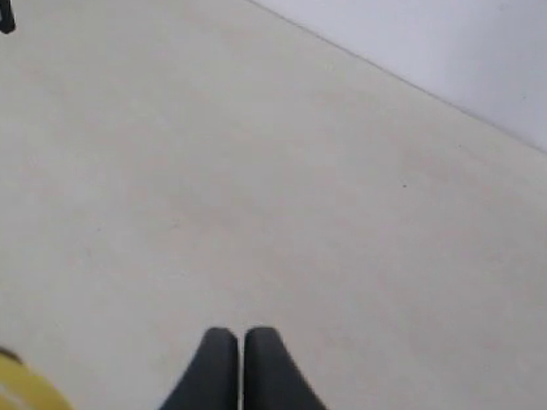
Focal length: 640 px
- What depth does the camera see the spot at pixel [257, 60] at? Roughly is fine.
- Around 72 cm.
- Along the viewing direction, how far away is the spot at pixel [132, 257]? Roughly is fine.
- It's roughly 45 cm from the lens.
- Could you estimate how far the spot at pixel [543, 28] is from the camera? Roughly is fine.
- Somewhere near 56 cm.
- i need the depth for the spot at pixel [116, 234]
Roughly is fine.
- Looks like 47 cm.
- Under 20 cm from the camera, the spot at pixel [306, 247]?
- Nope.
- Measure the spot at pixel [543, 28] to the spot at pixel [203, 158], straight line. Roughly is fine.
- Roughly 31 cm in a straight line.
